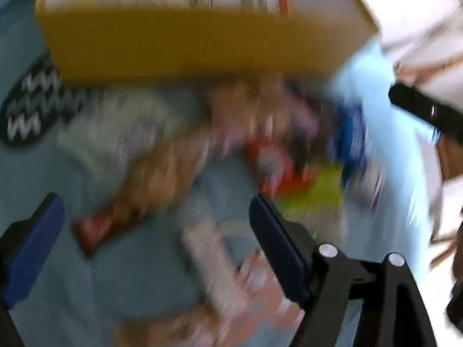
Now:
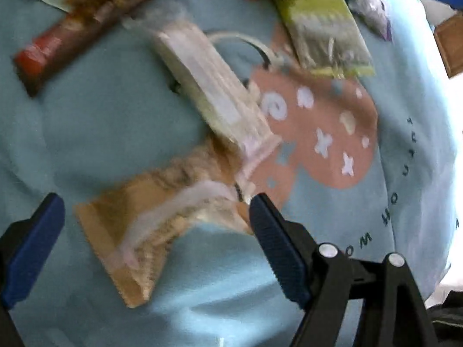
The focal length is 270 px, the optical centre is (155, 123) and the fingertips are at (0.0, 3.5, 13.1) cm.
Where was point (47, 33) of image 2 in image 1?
[101, 214]
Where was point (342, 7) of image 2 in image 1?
[336, 197]
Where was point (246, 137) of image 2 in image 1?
[229, 308]
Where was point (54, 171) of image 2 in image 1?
[98, 307]
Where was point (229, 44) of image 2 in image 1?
[236, 234]
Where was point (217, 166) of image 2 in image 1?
[207, 320]
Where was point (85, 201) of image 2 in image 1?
[117, 328]
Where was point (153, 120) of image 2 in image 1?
[169, 286]
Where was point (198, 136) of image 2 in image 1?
[198, 298]
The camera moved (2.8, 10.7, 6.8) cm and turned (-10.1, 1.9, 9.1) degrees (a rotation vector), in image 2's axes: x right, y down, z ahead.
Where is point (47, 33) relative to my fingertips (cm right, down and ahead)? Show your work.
Match in image 1: (101, 214)
Lens distortion: too large to triangulate
Estimated depth: about 16.3 cm
Right of the camera: about -7.2 cm
Down from the camera: about -6.1 cm
From the fingertips = (right, down, depth) - fingertips = (-7.2, -6.1, 16.3) - (0.0, 3.5, 13.1) = (-7.2, -9.6, 3.2) cm
Would the fingertips close on that exact spot? no
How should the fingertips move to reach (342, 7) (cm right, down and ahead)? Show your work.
Match in image 1: (336, 197)
Lens distortion: too large to triangulate
Estimated depth: about 17.6 cm
Right of the camera: about 16.3 cm
Down from the camera: about -10.2 cm
From the fingertips = (right, down, depth) - fingertips = (16.3, -10.2, 17.6) - (0.0, 3.5, 13.1) = (16.3, -13.7, 4.5) cm
Would the fingertips close on that exact spot? no
